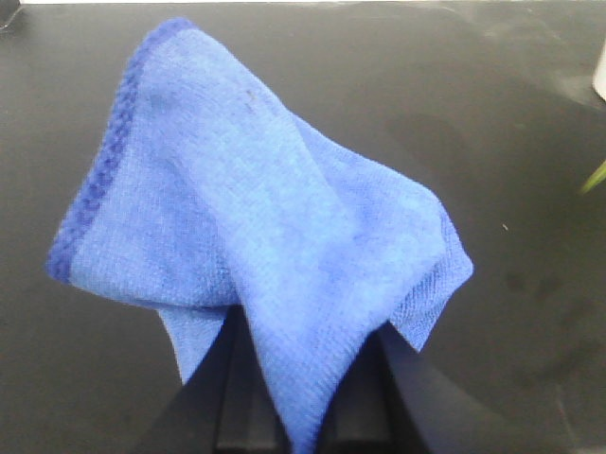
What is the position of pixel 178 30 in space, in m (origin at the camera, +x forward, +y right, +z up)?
(0.119, -0.031, 0.046)

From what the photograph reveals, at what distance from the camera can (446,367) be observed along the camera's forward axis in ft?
1.131

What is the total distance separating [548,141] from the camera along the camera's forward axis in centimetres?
54.4

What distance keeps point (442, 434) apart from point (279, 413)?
0.093ft

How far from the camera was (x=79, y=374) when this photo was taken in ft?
1.085

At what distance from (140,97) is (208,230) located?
0.120 ft

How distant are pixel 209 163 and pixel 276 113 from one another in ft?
0.070

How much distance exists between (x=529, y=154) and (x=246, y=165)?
0.495 meters

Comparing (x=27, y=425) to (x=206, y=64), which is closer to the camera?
(x=206, y=64)

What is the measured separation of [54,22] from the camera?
0.732 meters

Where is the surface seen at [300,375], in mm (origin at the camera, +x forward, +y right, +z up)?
(84, 0, -30)

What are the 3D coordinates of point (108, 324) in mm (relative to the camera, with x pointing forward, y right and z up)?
(358, -147, -87)

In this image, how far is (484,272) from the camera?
403 mm

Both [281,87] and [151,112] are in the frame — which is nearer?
[151,112]

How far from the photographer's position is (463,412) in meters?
0.072

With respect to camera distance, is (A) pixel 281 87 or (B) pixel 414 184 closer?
(B) pixel 414 184

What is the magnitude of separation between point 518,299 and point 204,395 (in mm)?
365

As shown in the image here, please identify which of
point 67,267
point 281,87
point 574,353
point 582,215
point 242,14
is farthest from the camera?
point 242,14

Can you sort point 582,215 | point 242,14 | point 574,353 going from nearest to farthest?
point 574,353, point 582,215, point 242,14

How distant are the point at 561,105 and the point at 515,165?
0.161 metres

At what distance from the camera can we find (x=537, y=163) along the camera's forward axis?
0.514 metres

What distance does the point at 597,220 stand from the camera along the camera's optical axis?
454 millimetres

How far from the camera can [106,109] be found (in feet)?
1.862
